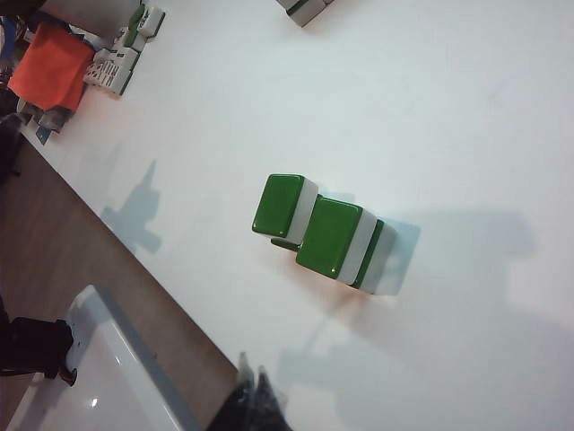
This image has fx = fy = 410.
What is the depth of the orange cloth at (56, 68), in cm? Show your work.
Actual size ≈ 15.8 cm
Endpoints: (37, 105), (74, 36)
Apparent size = √((74 − 37)² + (105 − 36)²) = 78 px
Depth = focal length × actual size ÷ apparent size = 410 × 15.8 ÷ 78 = 83.1 cm
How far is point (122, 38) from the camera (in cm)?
73.1
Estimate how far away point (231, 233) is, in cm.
36.7
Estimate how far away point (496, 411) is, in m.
0.189
